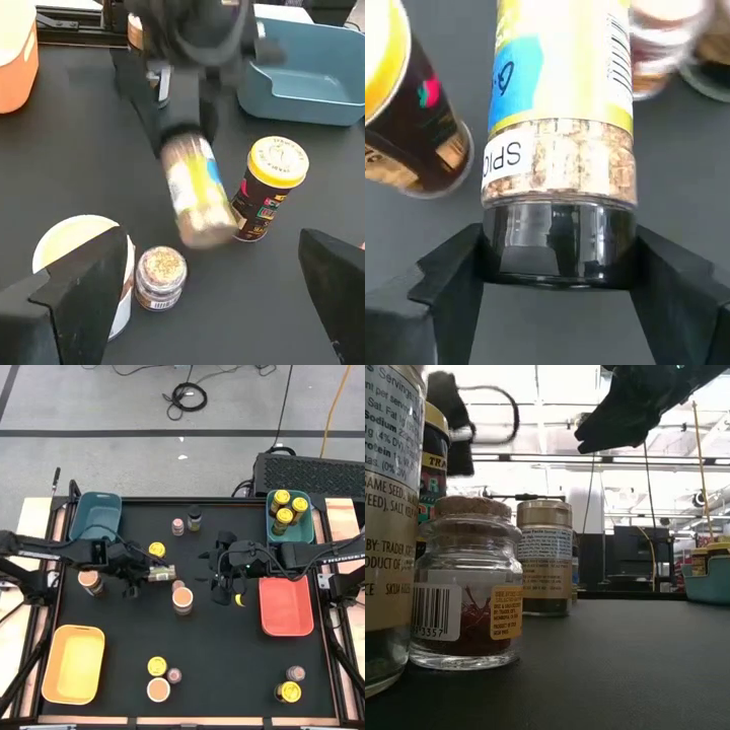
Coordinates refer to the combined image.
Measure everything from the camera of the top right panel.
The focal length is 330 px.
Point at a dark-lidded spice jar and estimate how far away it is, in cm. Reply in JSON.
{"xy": [562, 121], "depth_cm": 8.6}
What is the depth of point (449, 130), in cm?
13.7
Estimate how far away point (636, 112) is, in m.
0.183
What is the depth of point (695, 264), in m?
0.074
